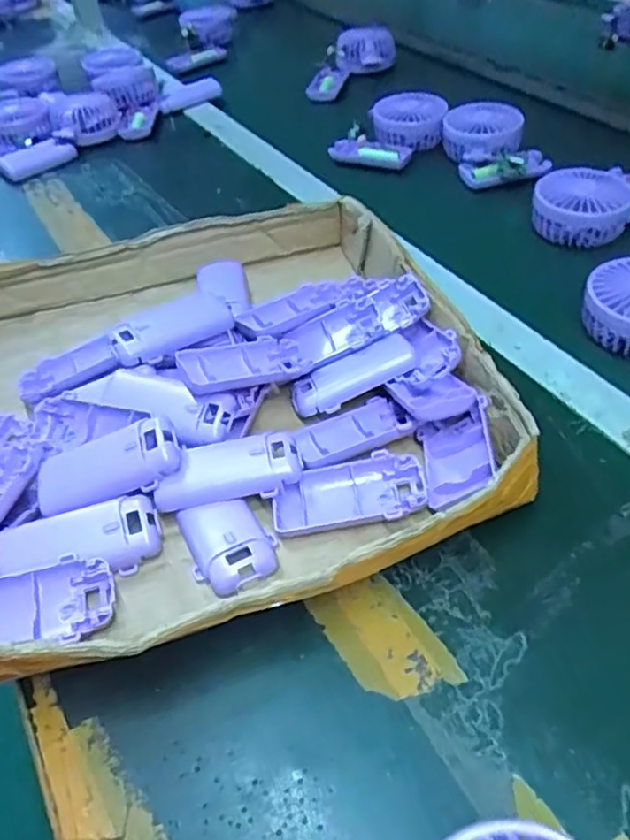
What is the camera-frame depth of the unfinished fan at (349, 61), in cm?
94.3
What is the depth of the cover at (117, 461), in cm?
40.6
